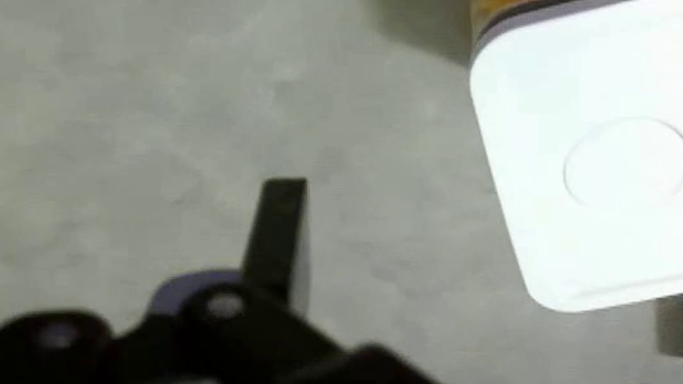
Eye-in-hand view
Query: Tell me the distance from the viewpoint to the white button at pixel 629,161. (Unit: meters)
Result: 0.374 m.
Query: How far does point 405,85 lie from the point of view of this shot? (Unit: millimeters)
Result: 552 mm.
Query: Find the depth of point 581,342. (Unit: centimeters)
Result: 71.0 cm.
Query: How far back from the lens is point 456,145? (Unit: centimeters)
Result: 58.2 cm.
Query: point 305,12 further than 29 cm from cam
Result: Yes.
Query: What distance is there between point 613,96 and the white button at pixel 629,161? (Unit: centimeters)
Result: 3.5 cm.
